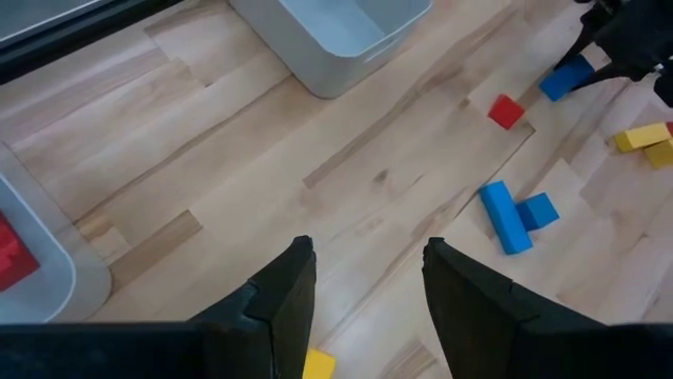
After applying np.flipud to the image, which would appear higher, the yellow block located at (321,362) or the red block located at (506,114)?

the yellow block

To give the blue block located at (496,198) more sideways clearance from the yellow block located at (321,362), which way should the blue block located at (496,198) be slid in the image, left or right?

right

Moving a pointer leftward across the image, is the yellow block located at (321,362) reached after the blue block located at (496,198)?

yes

